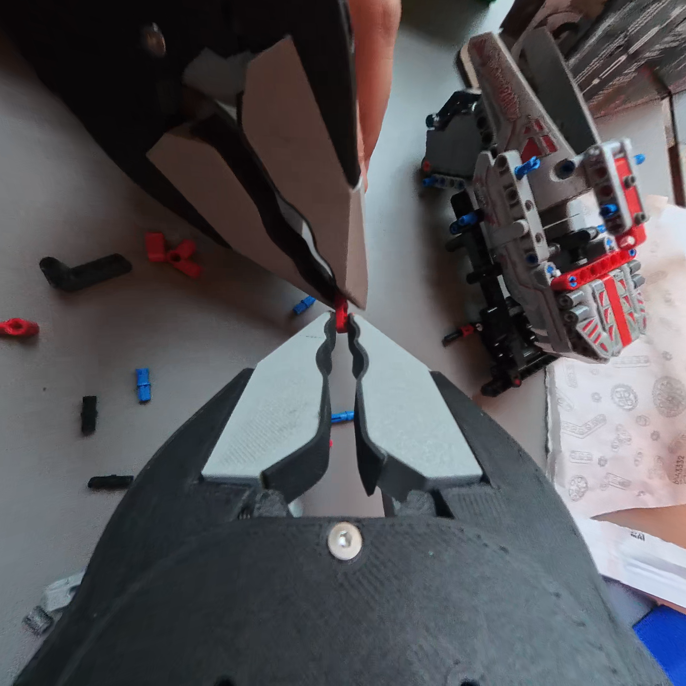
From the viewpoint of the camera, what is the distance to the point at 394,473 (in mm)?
67

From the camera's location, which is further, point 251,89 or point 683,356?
point 683,356

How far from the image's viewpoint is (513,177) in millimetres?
134

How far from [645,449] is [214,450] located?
298 millimetres

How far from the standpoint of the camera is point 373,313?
0.182 m

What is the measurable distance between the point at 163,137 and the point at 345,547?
0.421 feet

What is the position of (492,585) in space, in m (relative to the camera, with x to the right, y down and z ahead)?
(0.023, 0.038, 0.045)

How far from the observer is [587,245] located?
0.522 feet

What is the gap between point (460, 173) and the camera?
17.6 centimetres

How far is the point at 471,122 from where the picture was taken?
15.8cm

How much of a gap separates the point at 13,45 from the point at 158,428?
0.650 ft

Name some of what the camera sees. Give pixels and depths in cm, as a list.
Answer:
- printed paper bag (612,427): 20.7 cm
- black angled beam (85,271): 13.2 cm

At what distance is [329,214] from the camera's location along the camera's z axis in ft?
0.347

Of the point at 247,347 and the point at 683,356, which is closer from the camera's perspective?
the point at 247,347

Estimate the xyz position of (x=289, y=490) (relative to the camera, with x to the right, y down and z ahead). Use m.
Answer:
(-0.013, 0.035, 0.069)

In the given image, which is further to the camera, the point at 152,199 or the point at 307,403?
the point at 152,199

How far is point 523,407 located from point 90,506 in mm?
259

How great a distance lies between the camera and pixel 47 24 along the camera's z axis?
75 millimetres
